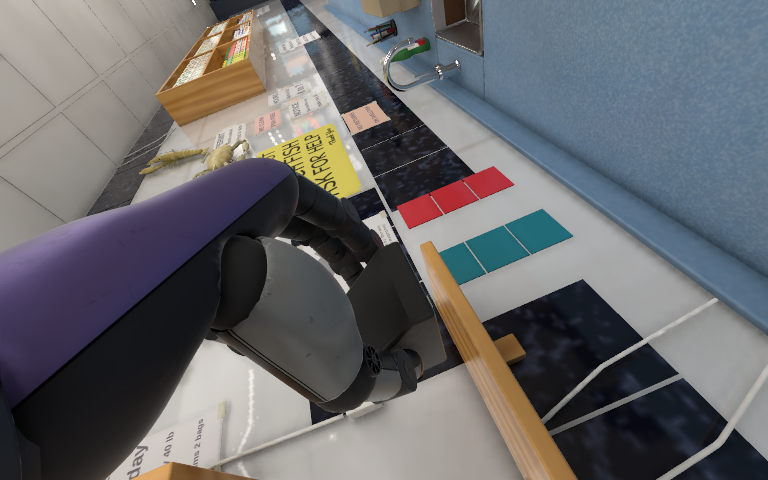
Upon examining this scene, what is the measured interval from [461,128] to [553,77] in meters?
0.338

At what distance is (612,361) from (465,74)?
1055mm

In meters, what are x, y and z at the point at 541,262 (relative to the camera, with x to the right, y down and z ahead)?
(0.320, 0.046, 0.628)

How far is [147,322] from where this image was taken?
81 mm

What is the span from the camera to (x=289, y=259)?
130mm

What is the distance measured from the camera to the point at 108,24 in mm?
2213

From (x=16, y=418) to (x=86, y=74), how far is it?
101.34 inches

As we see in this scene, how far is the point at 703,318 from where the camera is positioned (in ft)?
1.597

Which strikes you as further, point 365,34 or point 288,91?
point 365,34

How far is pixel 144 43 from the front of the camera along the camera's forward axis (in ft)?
8.605

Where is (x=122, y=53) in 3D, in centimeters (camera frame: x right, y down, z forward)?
(-189.2, -134.9, 223.4)

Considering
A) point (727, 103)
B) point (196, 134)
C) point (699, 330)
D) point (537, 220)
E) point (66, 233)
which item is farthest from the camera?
point (196, 134)

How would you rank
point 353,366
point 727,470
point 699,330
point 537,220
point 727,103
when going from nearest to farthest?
point 353,366 → point 727,470 → point 727,103 → point 699,330 → point 537,220

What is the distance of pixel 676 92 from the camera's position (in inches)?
19.79

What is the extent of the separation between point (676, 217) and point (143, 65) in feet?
11.090

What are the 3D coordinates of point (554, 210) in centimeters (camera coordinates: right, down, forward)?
(39.1, -6.8, 70.8)

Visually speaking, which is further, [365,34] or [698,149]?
[365,34]

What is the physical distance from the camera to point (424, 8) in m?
1.252

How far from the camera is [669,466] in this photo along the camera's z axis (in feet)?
1.270

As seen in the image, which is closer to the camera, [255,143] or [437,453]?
[437,453]

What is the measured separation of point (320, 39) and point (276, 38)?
87.1cm

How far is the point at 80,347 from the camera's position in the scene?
0.225ft

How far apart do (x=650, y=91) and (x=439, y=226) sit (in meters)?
0.460
